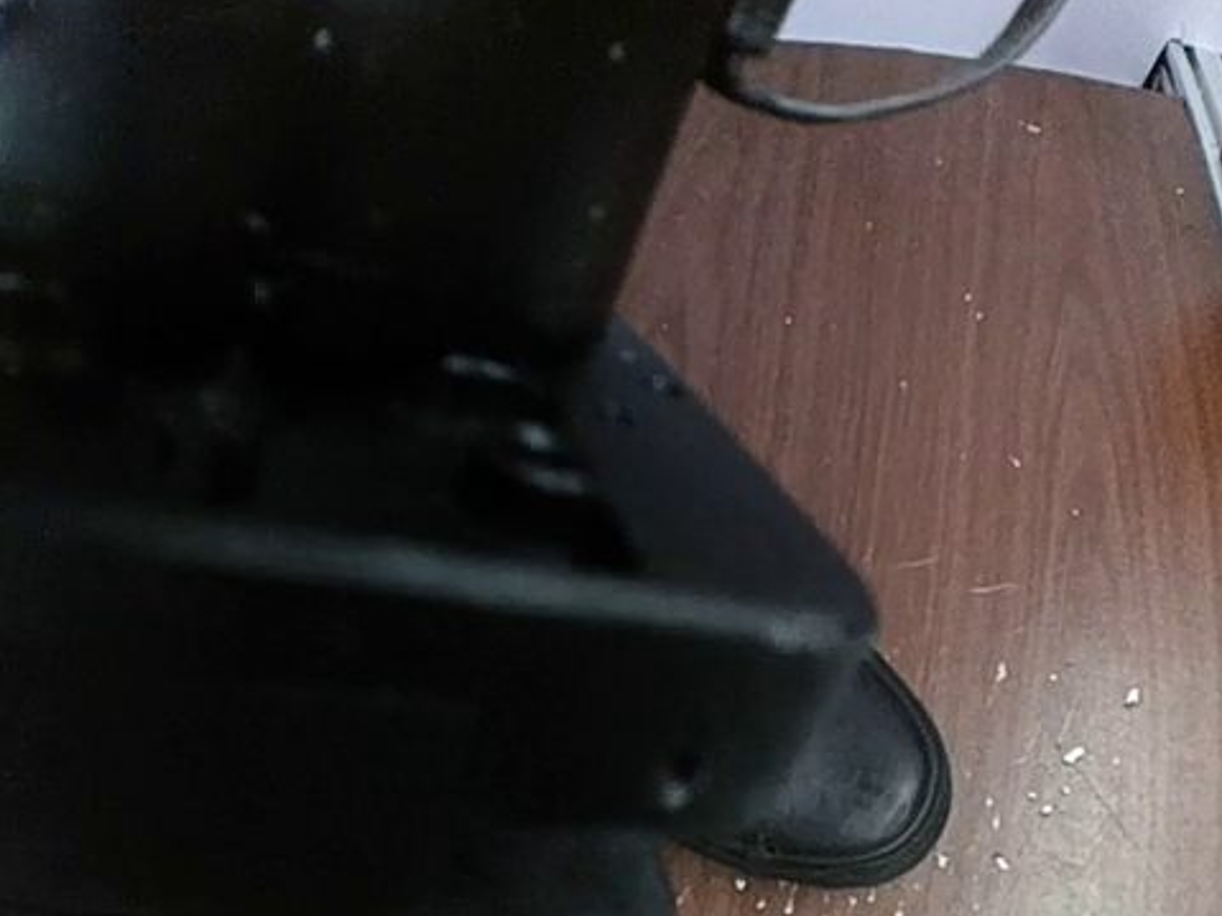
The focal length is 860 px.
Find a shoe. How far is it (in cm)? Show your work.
Position in the image: (858, 810)
Endpoints: (766, 877), (932, 722)
Apparent size = √((932 − 766)² + (877 − 722)²) = 227 px
Physical size ≈ 7.1 cm
Depth = focal length × physical size / apparent size = 860 × 7.1 / 227 = 26.9 cm
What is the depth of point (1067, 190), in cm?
38.2
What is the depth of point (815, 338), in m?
0.365
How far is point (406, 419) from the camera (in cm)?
4.8
